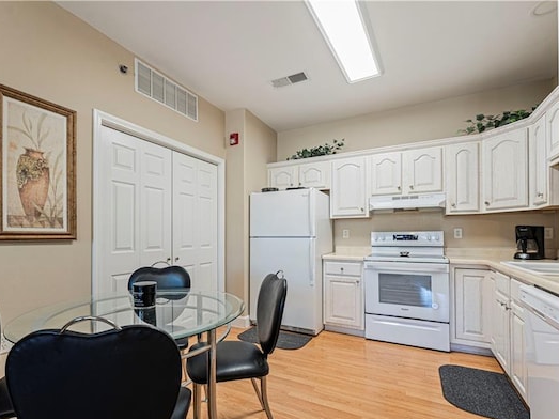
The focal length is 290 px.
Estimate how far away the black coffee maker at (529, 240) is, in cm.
275.6
